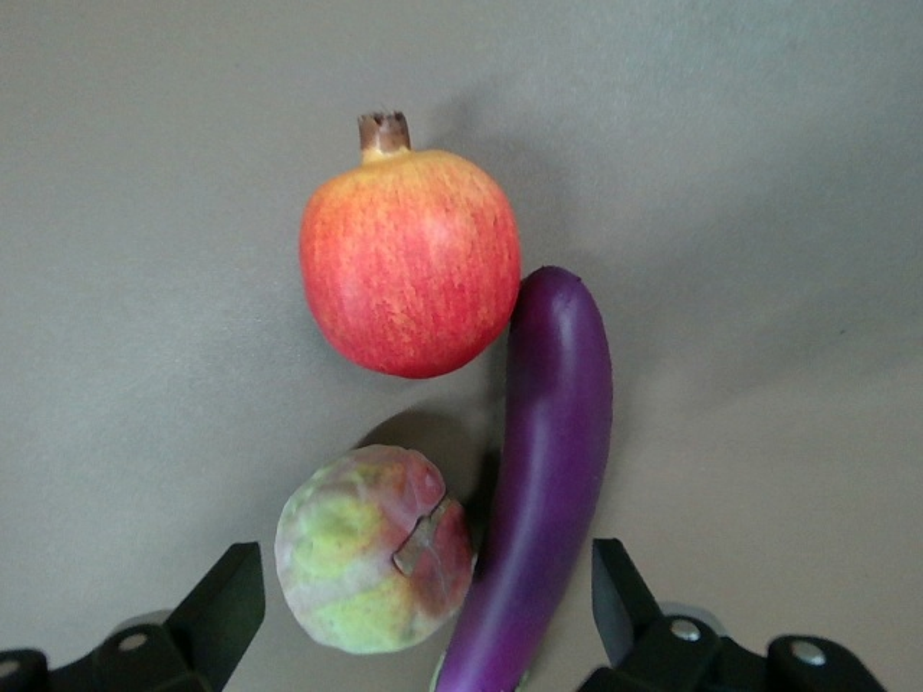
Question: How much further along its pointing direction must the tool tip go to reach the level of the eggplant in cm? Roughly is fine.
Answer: 4

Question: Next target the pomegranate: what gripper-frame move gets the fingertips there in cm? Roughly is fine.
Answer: 0 to the left, 8 up, 0 back

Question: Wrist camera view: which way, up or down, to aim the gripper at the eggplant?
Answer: up

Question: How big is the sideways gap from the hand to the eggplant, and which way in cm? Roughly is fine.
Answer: 4 to the right

